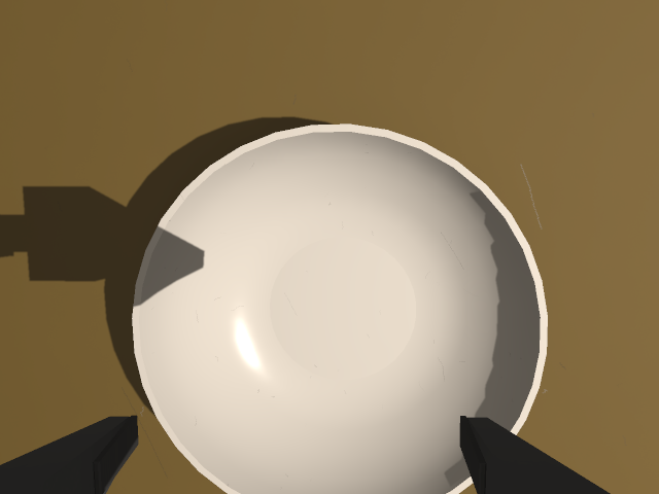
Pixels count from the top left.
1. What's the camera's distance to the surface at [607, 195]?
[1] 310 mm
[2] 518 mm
[1] 310 mm
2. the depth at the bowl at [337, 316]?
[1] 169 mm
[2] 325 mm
[2] 325 mm
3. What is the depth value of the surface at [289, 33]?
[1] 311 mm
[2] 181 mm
[1] 311 mm
